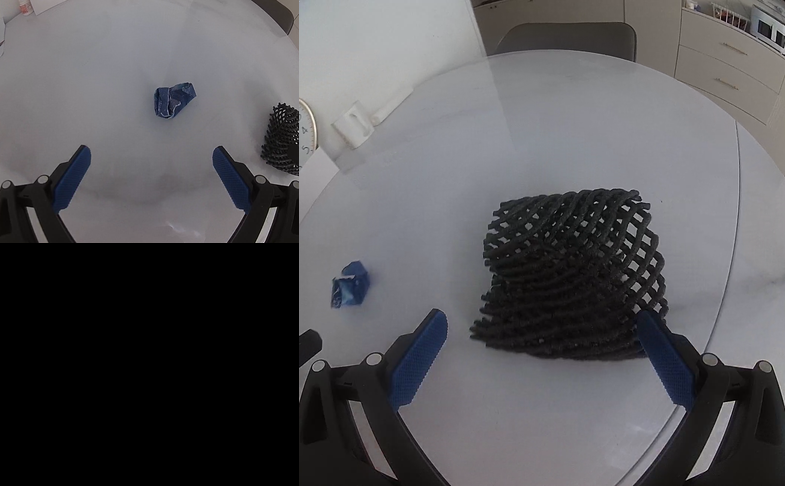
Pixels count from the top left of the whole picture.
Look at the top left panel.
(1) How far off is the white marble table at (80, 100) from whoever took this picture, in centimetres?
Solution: approx. 17.8 cm
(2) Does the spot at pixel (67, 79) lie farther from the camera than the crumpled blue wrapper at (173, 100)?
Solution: yep
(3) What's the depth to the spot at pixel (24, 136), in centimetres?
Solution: approx. 15.3 cm
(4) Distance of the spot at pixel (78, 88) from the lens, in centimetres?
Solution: approx. 18.3 cm
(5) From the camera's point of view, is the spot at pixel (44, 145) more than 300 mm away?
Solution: nope
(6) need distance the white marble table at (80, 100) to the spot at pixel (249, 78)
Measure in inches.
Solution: approx. 11.1 in
